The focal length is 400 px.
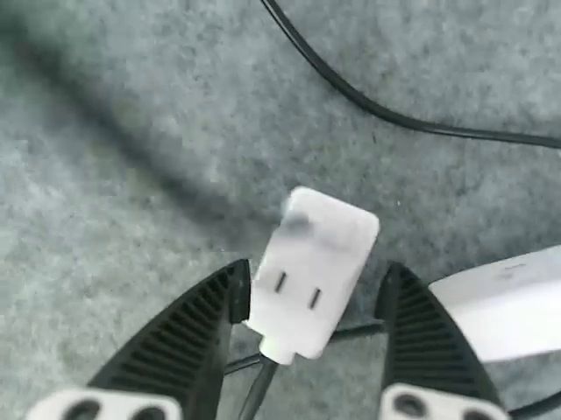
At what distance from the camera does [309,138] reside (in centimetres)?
14.4

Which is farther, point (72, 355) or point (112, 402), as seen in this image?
point (72, 355)

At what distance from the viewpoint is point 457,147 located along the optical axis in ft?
0.470

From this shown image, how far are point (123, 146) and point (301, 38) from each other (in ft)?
0.245

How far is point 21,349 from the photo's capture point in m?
0.157

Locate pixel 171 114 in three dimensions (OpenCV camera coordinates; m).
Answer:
(-0.038, -0.033, 0.144)

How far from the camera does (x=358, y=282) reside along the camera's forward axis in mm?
150

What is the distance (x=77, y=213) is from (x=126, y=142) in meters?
0.033

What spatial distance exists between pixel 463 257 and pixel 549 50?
7.8 cm

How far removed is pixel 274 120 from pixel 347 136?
0.027 metres

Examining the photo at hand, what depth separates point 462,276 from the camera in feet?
0.468

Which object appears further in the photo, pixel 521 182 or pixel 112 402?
pixel 521 182

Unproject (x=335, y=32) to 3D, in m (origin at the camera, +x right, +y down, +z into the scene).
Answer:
(0.021, -0.061, 0.141)

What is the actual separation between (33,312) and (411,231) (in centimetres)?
14.7

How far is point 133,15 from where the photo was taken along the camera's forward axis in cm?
14.1

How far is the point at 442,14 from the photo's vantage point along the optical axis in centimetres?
13.9

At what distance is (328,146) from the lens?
0.145 m

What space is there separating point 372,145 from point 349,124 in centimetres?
1.1

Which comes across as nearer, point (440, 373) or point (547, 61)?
point (440, 373)

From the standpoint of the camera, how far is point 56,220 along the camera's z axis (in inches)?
5.90

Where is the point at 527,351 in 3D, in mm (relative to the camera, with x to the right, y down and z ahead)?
(75, 44, 119)
